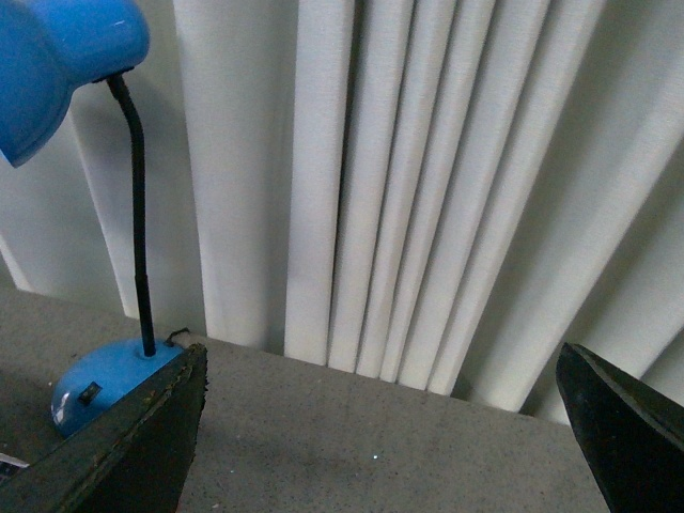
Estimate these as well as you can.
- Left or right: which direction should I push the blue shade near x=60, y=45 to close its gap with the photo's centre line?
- Right
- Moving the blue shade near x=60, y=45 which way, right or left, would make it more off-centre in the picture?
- Left
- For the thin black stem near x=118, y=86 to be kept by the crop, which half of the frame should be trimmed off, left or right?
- Right
